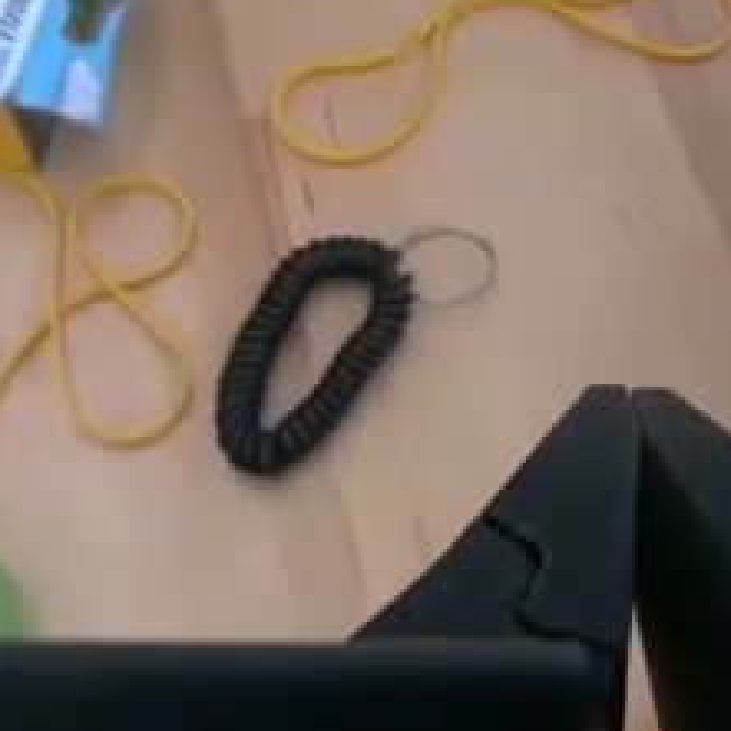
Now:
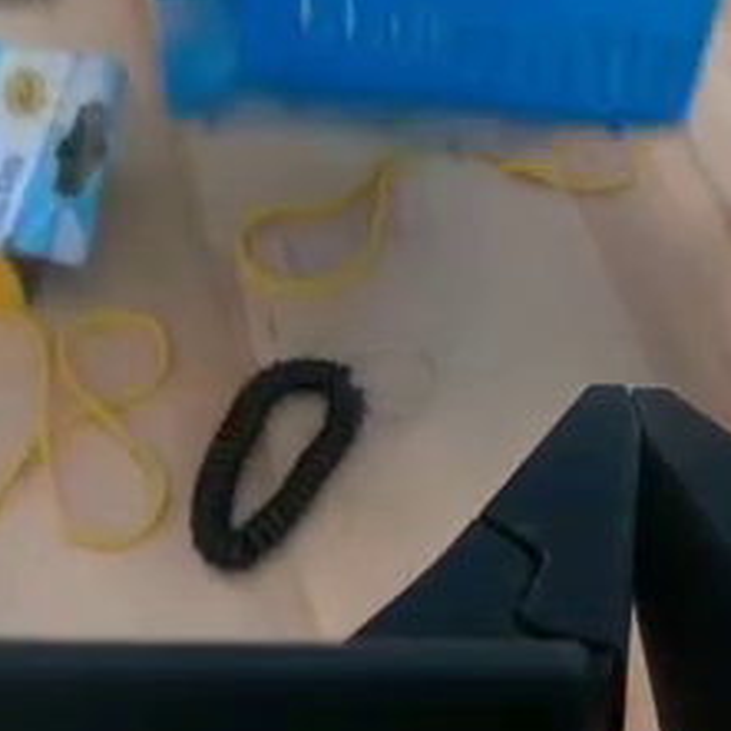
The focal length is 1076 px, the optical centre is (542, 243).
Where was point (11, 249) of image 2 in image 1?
[15, 103]
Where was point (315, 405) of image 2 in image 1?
[358, 293]
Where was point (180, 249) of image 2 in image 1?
[208, 109]
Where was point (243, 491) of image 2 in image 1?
[274, 387]
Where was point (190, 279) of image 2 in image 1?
[218, 144]
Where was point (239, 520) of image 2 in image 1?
[270, 420]
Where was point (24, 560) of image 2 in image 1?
[31, 453]
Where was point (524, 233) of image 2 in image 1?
[595, 104]
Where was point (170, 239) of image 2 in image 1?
[197, 98]
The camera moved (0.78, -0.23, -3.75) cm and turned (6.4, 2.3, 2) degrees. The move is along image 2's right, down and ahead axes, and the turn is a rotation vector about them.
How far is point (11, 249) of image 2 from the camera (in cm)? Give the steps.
Match in image 1: (15, 103)
Lens distortion: small
Without the rotation = (15, 103) rotated by (-6.4, -2.3, -2) degrees = (-38, 242)
Disparity in x = -38 - 11 = -49 px
Pixels from centre = -38 - 542 = -580 px
Depth = (focal length · move right - pixels from centre · move ahead) / disparity = (1076 · 0.78 - (-580) · (-3.75)) / (-49) = (839.28 - 2175) / (-49) = -1335.72 / (-49) = 27.3 cm
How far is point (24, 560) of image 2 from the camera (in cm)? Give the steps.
Match in image 1: (31, 453)
Lens distortion: small
Without the rotation = (31, 453) rotated by (-6.4, -2.3, -2) degrees = (-29, 607)
Disparity in x = -29 - 24 = -53 px
Pixels from centre = -29 - 542 = -571 px
Depth = (focal length · move right - pixels from centre · move ahead) / disparity = (1076 · 0.78 - (-571) · (-3.75)) / (-53) = (839.28 - 2141.25) / (-53) = -1301.97 / (-53) = 24.6 cm
